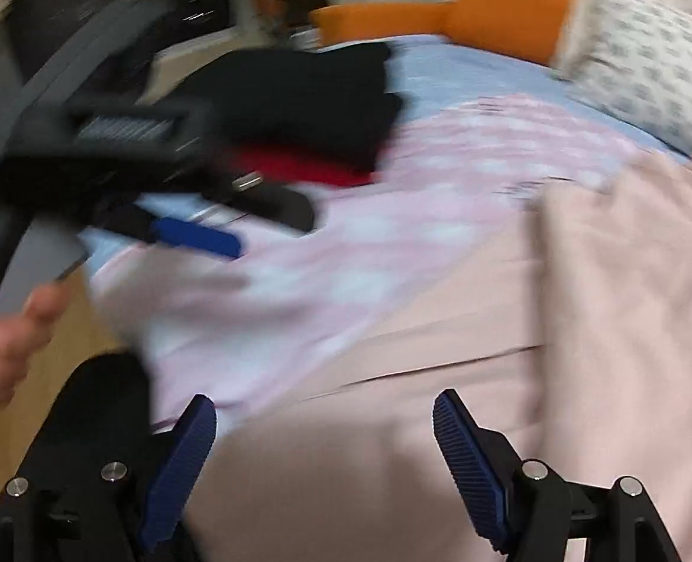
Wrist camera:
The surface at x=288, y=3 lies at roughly 64.0in from the camera.
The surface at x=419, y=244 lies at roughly 12.4in from the camera.
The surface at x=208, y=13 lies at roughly 80.1in from the camera.
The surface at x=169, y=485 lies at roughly 2.7in from the camera.
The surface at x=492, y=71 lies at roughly 28.2in from the camera.
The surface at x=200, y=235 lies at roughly 8.8in from the camera.
